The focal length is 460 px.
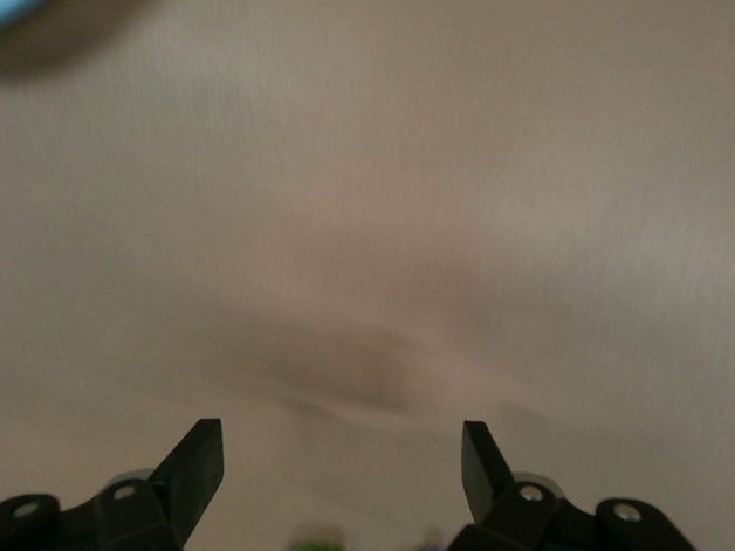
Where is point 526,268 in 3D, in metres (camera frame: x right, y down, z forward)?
(0.061, -0.003, 0.173)

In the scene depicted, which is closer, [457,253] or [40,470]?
[457,253]

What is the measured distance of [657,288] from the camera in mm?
172

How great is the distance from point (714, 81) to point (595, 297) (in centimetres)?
8.6

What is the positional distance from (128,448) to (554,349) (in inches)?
7.22

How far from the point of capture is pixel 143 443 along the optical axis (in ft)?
0.633

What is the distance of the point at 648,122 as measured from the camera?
0.162 m

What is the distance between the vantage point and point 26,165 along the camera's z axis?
0.568ft

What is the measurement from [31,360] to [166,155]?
105 mm

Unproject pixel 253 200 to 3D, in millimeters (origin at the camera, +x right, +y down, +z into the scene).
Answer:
(-43, -28, 172)

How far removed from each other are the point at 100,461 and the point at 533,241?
20.3cm

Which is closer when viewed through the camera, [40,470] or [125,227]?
[125,227]

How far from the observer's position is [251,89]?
165mm

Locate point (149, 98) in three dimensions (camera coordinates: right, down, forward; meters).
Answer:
(-0.080, -0.065, 0.167)

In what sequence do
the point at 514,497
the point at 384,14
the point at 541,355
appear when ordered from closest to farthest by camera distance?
the point at 514,497
the point at 384,14
the point at 541,355

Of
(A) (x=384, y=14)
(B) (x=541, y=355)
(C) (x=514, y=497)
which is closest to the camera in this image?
(C) (x=514, y=497)

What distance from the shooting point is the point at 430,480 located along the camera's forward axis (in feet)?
0.626

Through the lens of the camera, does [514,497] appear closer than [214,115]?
Yes

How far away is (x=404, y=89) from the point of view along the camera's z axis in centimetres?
16.3

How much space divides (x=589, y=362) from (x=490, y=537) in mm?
115

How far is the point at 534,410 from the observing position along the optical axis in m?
0.183

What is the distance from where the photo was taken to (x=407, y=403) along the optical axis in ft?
0.606

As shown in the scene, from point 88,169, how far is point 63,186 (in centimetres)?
1.2
